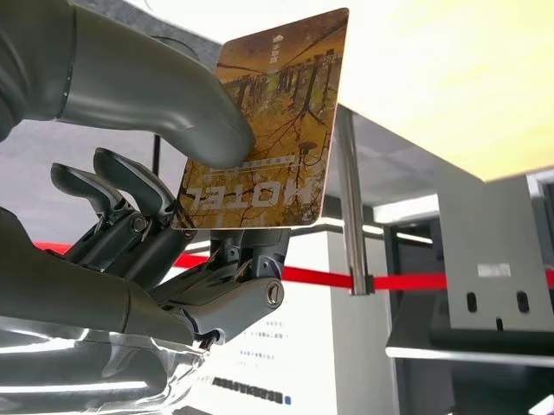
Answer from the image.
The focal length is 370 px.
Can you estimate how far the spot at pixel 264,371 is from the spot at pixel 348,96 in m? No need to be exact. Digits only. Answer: 3.1
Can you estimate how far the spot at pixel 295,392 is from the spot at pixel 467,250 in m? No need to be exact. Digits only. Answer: 2.3
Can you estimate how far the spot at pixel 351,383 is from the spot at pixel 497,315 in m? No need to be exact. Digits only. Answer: 2.2
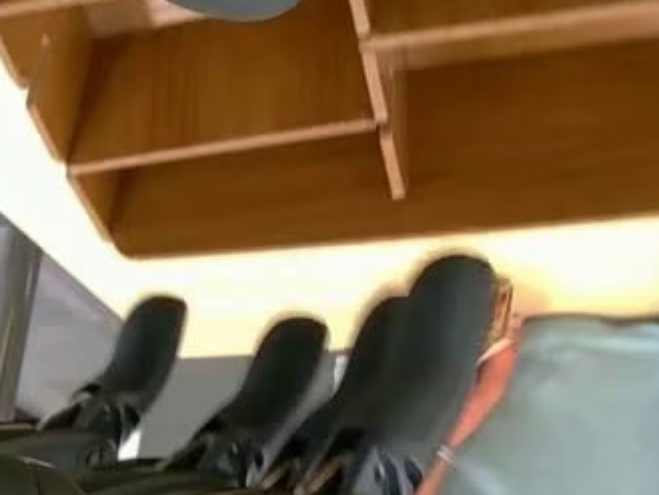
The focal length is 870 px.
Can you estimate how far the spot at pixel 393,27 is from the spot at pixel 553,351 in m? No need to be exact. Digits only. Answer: 0.4
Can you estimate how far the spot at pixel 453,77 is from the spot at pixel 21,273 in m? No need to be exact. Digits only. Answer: 1.5
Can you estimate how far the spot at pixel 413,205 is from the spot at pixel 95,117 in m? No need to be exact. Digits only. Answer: 0.1
